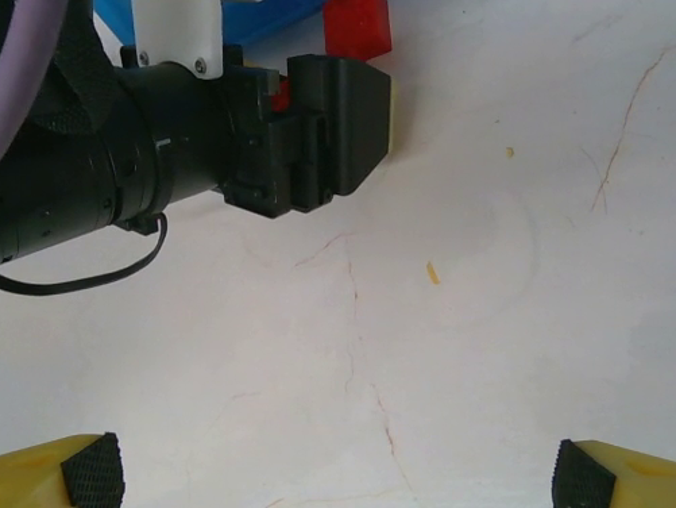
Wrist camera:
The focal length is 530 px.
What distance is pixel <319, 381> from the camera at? approximately 29.1 cm
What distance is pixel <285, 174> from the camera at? approximately 22.1 cm
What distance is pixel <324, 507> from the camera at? approximately 27.9 cm
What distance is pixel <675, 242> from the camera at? approximately 21.5 cm
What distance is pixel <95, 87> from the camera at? approximately 15.9 cm
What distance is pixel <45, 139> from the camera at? approximately 16.4 cm
